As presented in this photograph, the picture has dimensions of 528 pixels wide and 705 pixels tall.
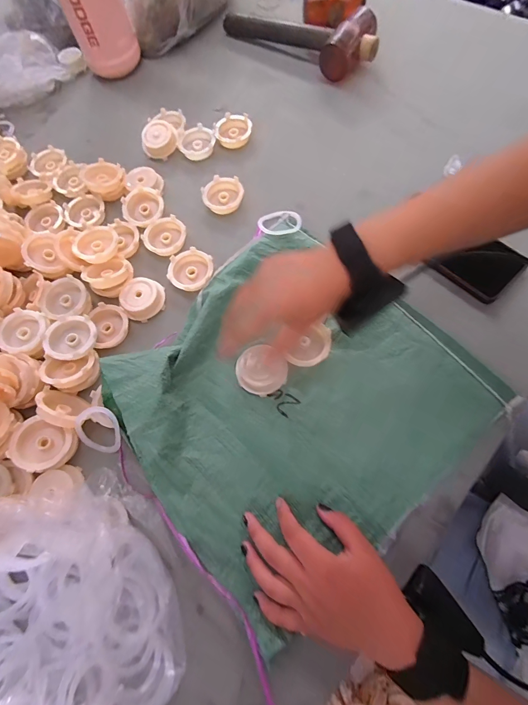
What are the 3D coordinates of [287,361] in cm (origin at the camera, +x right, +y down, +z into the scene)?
(2.6, 1.0, 37.4)

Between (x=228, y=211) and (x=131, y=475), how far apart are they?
0.366 metres

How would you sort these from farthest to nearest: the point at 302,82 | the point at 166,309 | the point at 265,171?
the point at 302,82
the point at 265,171
the point at 166,309

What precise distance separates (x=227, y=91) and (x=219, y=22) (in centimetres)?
18.9

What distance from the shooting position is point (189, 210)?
0.482 metres

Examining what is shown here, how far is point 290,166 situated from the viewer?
1.635 feet

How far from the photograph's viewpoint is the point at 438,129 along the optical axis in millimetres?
502

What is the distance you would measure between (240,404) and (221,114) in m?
0.492

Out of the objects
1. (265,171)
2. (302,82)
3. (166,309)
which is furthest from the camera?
(302,82)

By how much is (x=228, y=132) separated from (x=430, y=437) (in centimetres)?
51.9

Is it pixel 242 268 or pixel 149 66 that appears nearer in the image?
pixel 242 268

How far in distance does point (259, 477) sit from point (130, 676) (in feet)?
0.634

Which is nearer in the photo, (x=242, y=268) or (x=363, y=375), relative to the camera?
(x=363, y=375)

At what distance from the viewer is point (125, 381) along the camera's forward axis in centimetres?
34.4

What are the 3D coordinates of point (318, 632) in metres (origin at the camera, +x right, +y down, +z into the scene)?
(0.046, 0.238, 0.274)

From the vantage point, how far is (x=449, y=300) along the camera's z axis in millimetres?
406

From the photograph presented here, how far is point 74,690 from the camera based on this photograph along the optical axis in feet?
0.842

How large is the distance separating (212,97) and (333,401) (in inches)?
21.77

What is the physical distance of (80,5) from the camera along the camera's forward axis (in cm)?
50.4

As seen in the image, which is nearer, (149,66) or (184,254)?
(184,254)

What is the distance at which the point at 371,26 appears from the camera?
1.742ft

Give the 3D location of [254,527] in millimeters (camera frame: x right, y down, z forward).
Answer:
(-9, 170, 315)

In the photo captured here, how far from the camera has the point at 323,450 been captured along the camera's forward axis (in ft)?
1.133
